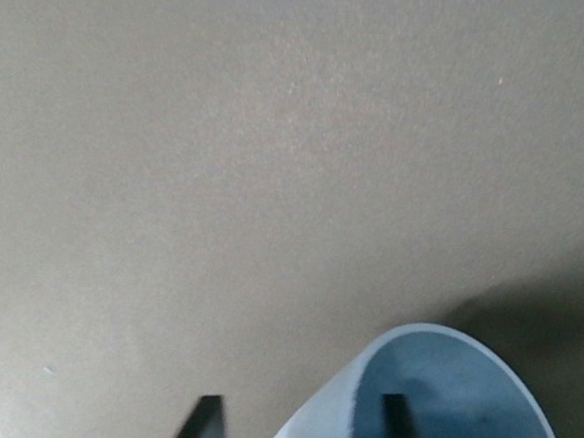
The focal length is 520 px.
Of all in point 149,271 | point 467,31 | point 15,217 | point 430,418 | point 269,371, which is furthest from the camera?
point 15,217

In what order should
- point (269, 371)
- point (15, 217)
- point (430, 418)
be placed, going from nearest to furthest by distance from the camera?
1. point (430, 418)
2. point (269, 371)
3. point (15, 217)

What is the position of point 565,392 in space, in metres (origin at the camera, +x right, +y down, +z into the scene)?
(0.090, 0.057, 0.161)

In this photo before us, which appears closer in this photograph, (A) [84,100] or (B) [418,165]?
(B) [418,165]

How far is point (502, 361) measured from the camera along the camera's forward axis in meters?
0.16

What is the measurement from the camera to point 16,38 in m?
0.27

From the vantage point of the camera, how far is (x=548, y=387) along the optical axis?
0.539ft

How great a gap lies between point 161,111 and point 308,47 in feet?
0.25

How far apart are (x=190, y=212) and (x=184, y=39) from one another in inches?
2.79

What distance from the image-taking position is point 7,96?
0.28 meters

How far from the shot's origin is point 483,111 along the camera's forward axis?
0.498 ft

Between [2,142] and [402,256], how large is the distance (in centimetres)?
23.6

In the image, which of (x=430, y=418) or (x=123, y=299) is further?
(x=123, y=299)

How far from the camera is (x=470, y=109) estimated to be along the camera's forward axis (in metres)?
0.15

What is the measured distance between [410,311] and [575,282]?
0.187 feet

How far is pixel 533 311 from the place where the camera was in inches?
6.31

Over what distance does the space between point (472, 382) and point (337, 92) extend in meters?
0.11

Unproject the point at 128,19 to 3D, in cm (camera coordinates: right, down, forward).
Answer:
(-6.5, -8.0, 22.1)

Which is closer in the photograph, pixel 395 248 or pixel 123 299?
pixel 395 248

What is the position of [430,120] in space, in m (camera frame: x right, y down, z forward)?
(0.043, -0.031, 0.162)

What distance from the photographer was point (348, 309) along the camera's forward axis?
0.659 feet

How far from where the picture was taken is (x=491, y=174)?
0.15 meters

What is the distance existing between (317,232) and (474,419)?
8.6 centimetres
